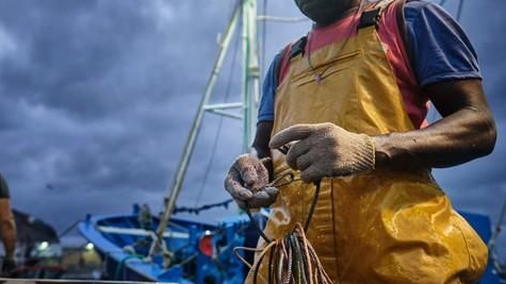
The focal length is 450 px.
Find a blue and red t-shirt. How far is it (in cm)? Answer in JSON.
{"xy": [424, 50], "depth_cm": 107.3}
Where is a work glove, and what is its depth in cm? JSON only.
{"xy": [325, 151], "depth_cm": 94.8}
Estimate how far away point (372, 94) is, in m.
1.092
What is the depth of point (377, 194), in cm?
101.9
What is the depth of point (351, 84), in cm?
110.9
